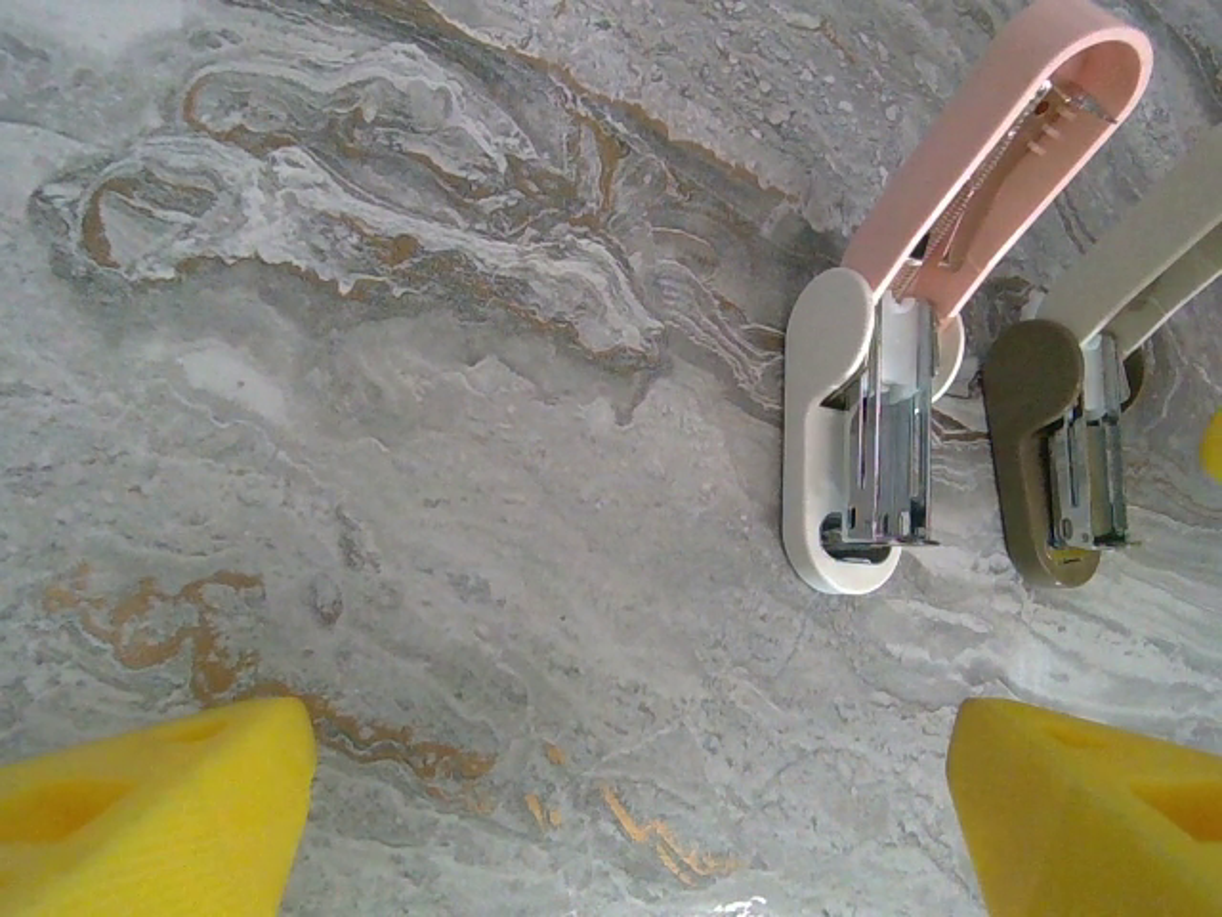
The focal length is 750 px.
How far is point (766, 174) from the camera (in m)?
0.172
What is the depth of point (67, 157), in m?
0.113
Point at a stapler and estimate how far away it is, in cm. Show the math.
Position in the image: (1062, 371)
Edge pixels: (1018, 567), (1145, 195)
Size in the image = √((1145 − 1018)² + (567 − 195)²) = 393 px
Physical size ≈ 8.9 cm
Depth = focal length × physical size / size in the image = 750 × 8.9 / 393 = 17.0 cm
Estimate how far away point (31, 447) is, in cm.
10.6
